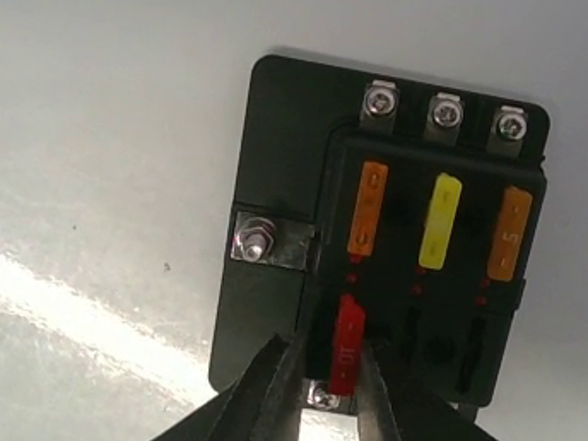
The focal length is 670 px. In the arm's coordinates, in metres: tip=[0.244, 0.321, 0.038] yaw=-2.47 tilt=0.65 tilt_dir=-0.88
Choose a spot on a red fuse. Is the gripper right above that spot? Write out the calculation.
Red fuse: pixel (346, 342)
Where the gripper would land: (316, 350)
Offset right in the picture ≈ 0.007 m
Offset up in the picture ≈ 0.004 m
Picture right, in the arm's axes = (cos(yaw), sin(yaw)) = (cos(-2.47), sin(-2.47)) = (-0.783, -0.622)
Picture up, in the arm's axes = (-sin(yaw), cos(yaw)) = (0.622, -0.783)
Move = offset right · picture right + offset up · picture up = 0.007 · (-0.783, -0.622) + 0.004 · (0.622, -0.783) = (-0.003, -0.007) m
Goal = tip + move = (0.244, 0.321) + (-0.003, -0.007) = (0.241, 0.314) m
Length of the move = √((-0.003)² + (-0.007)²) = 0.008 m
Lined up (within 0.02 m)? 0.008 < 0.02, so yes
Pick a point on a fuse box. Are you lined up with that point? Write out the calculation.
Fuse box: pixel (380, 257)
Where the gripper would land: (316, 350)
Offset right in the picture ≈ 0.014 m
Offset up in the picture ≈ 0.021 m
Picture right, in the arm's axes = (cos(yaw), sin(yaw)) = (cos(-2.47), sin(-2.47)) = (-0.783, -0.622)
Picture up, in the arm's axes = (-sin(yaw), cos(yaw)) = (0.622, -0.783)
Move = offset right · picture right + offset up · picture up = 0.014 · (-0.783, -0.622) + 0.021 · (0.622, -0.783) = (0.002, -0.025) m
Goal = tip + move = (0.244, 0.321) + (0.002, -0.025) = (0.246, 0.296) m
Length of the move = √(0.002² + (-0.025)²) = 0.025 m
Lined up (within 0.02 m)? 0.025 ≥ 0.02, so no
